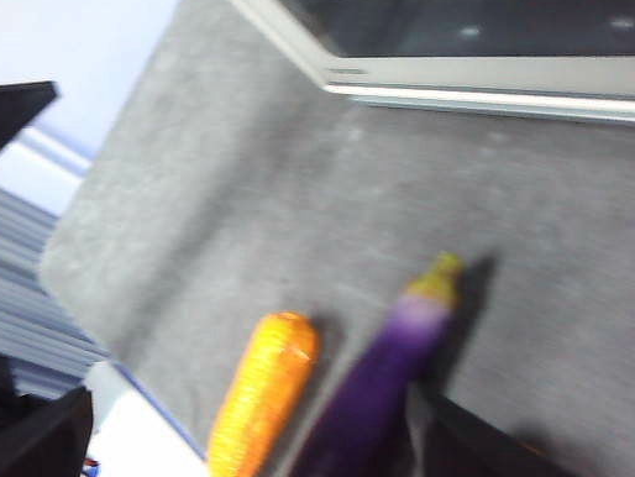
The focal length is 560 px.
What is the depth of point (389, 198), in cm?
41.3
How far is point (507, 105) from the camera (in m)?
0.34
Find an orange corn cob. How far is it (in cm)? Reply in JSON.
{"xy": [273, 371], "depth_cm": 37.7}
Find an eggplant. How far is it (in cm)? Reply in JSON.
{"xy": [347, 443], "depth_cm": 31.8}
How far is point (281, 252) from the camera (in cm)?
47.4
